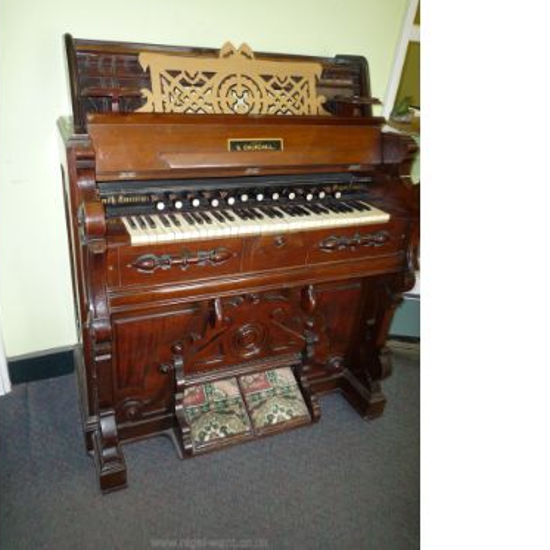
Input: Camera-wise, the floral pedal cover at pixel (273, 398) or the nameplate, which is closer?
Output: The nameplate.
Input: Report the depth value at point (335, 446).
Output: 1.70 metres.
Input: How far away does point (39, 189) sit from the point where this was shot?
Output: 1.64 metres.
Input: Is point (50, 248) nearer than 0.72 metres to the camera or not?
Output: No.
Input: Straight-line distance, the floral pedal cover at pixel (273, 398) to the nameplate at pixel (255, 145)?
Output: 0.94 metres.
Input: Checking: how far is point (238, 331) from my camera right now?
Output: 1.64 metres.
